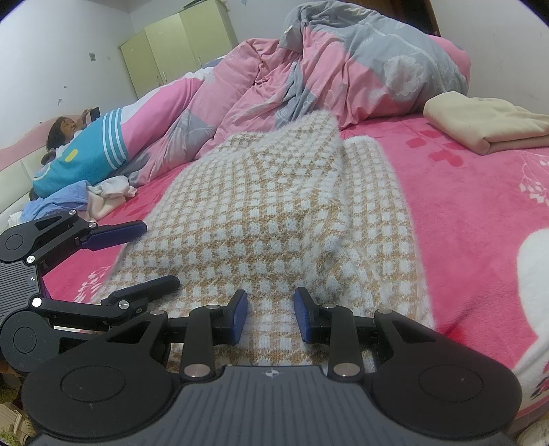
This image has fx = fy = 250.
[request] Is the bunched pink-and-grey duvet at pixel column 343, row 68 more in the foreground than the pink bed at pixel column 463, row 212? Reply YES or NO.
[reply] NO
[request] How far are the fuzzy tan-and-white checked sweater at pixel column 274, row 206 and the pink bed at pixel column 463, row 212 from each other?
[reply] My estimate is 18.6 cm.
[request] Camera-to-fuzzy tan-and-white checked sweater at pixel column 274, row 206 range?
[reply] Roughly 16.4 cm.
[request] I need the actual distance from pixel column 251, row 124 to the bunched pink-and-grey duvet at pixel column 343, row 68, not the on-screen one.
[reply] About 27.9 cm.
